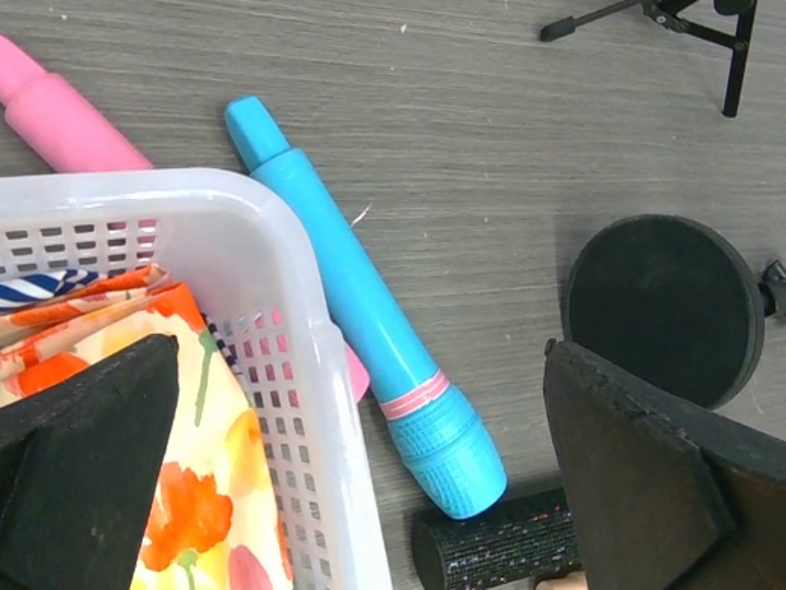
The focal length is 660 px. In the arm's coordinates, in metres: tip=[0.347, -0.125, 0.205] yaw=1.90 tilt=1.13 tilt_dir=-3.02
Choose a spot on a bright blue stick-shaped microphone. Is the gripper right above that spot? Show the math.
Bright blue stick-shaped microphone: pixel (434, 425)
Going straight down, the gripper lands at: (239, 377)
Gap right in the picture ≈ 0.098 m
Gap up in the picture ≈ -0.020 m
Picture right, in the arm's axes = (cos(yaw), sin(yaw)) = (cos(1.90), sin(1.90)) = (-0.323, 0.946)
Picture up, in the arm's axes = (-sin(yaw), cos(yaw)) = (-0.946, -0.323)
Move = gap right · picture right + gap up · picture up = 0.098 · (-0.323, 0.946) + (-0.020) · (-0.946, -0.323) = (-0.013, 0.099) m
Goal = tip + move = (0.347, -0.125) + (-0.013, 0.099) = (0.334, -0.026) m
Length of the move = √((-0.013)² + 0.099²) = 0.100 m
Lined up (within 0.02 m)? 0.100 ≥ 0.02, so no
